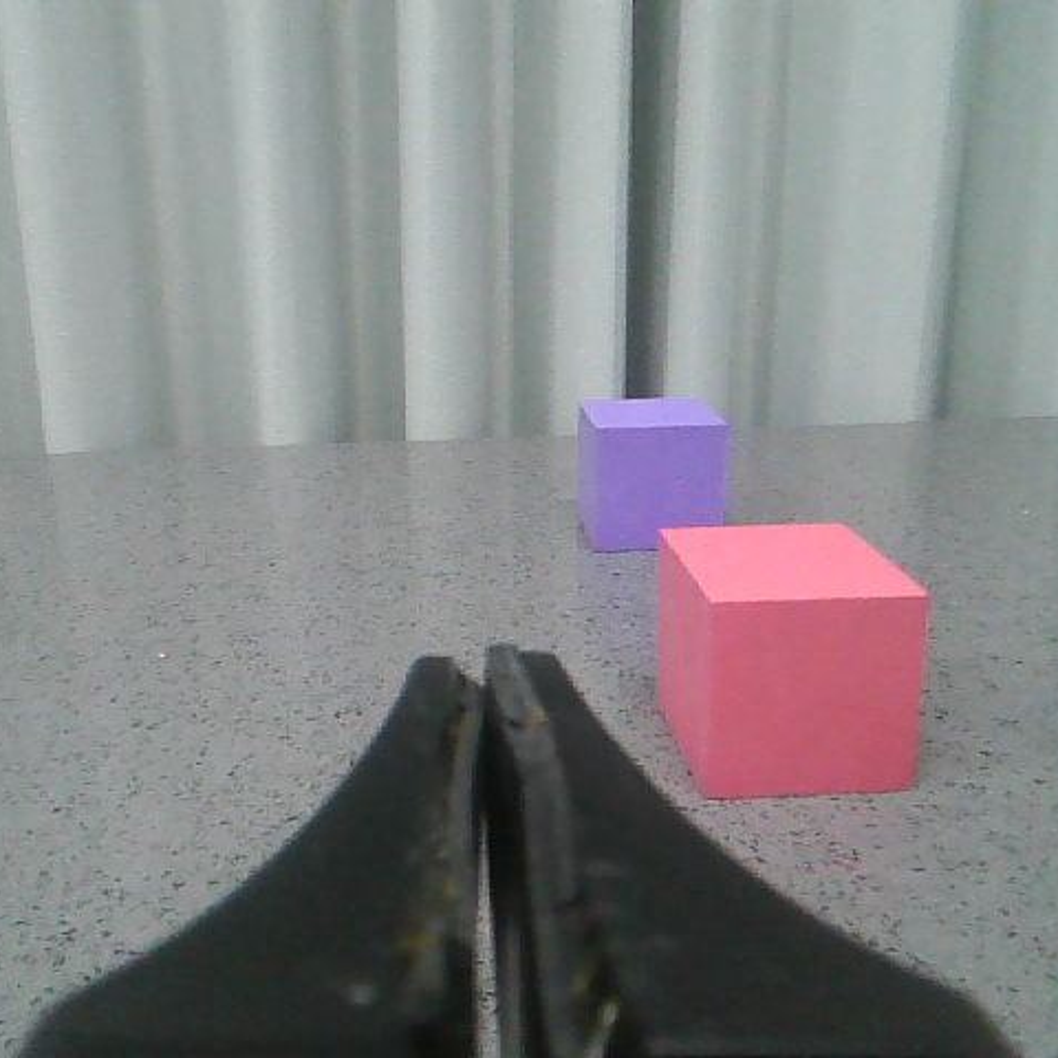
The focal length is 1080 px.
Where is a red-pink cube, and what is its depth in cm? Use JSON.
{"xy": [792, 653], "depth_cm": 29.7}
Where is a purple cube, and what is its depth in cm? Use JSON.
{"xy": [653, 468], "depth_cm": 49.7}
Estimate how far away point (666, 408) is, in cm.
52.5
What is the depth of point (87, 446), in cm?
71.1
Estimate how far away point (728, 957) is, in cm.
6.1
